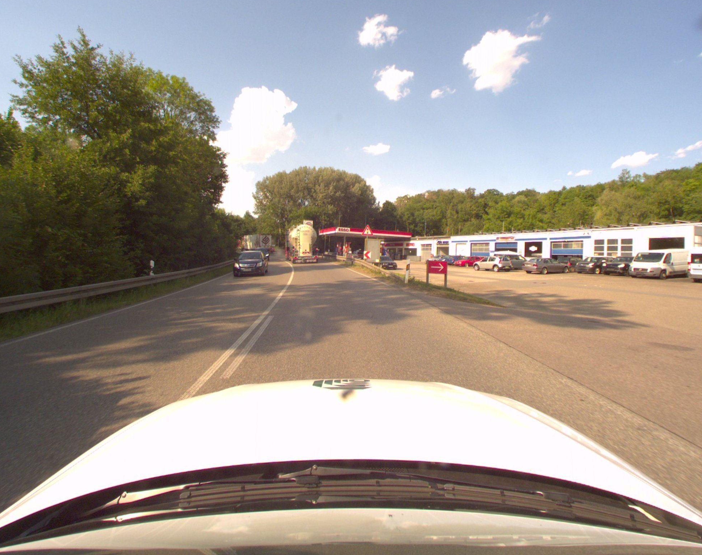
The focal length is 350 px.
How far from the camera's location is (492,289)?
20014 millimetres

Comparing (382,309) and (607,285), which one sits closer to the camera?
(382,309)

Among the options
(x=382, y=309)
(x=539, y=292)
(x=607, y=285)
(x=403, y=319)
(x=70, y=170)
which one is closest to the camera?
(x=403, y=319)

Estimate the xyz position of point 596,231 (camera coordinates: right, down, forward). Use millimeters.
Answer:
(24708, -4657, 36167)

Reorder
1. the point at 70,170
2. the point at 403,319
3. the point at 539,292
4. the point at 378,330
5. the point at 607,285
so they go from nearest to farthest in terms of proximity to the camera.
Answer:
the point at 378,330, the point at 403,319, the point at 70,170, the point at 539,292, the point at 607,285

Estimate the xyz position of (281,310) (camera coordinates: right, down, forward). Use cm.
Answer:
(-178, 81, 882)

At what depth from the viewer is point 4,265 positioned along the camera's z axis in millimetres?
8087

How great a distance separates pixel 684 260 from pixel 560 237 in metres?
12.3

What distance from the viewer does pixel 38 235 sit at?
9.69 metres

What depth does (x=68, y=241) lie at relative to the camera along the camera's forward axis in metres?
10.00

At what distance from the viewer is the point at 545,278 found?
90.1 ft

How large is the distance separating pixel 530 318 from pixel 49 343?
32.5 feet

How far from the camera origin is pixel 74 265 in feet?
34.9

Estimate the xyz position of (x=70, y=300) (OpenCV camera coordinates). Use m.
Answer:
(-7.05, 0.55, 8.52)

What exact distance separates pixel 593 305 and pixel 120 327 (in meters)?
15.6

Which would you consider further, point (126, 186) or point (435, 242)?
point (435, 242)

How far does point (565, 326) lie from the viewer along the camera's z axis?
808 cm

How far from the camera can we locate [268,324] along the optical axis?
7.14 metres

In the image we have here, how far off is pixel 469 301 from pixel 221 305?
790 cm

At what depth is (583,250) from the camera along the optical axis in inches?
1485

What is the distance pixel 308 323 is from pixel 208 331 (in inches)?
75.6

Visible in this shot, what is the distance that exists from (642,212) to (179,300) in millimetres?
89094

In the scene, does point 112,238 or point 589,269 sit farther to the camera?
point 589,269
